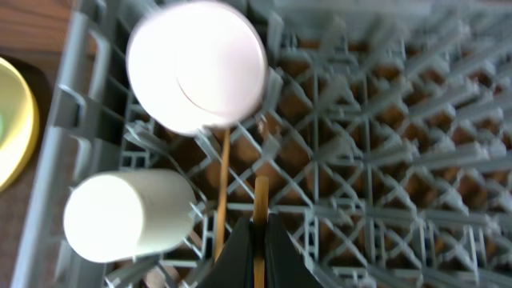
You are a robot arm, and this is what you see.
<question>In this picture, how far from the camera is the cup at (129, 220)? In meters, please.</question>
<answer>I'd estimate 0.166 meters.</answer>
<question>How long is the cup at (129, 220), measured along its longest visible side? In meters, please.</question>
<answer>It measures roughly 0.100 meters.</answer>
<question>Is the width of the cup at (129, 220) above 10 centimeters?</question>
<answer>no</answer>
